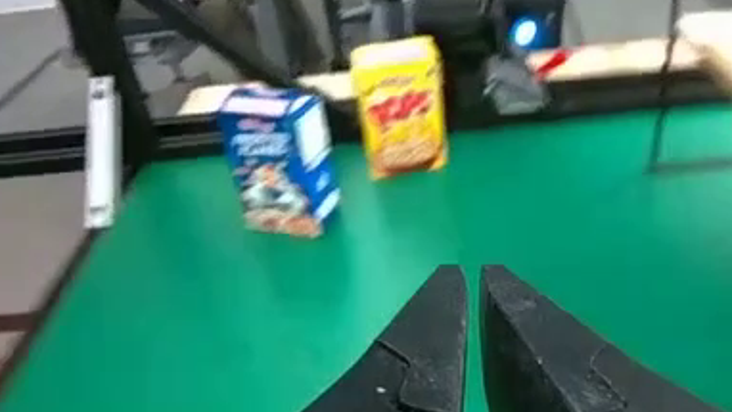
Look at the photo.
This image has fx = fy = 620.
- Tell me the distance from the viewpoint to the surface at 508,382. (Unit: cm)
- About 8.0 centimeters from the camera.
- Estimate depth: the surface at 255,62. (Unit: cm)
- Somewhere near 64.6 centimeters.
- What's the distance from my viewpoint to the surface at 248,181 in cm?
- Somewhere near 54.8 centimeters.
- am i right that the surface at 683,305 is further from camera than the surface at 428,204
Reply YES or NO.
- NO
- How much is the distance from the surface at 255,62 to the surface at 447,407 in cm?
- Looks like 62.0 centimeters.
- what's the real distance the surface at 508,382 to the surface at 428,204
(Unit: cm)
- Best guess: 49.7 centimeters.
- Find which of the surface at 447,407 and the surface at 14,92 lies farther from the camera.
- The surface at 14,92, by depth.
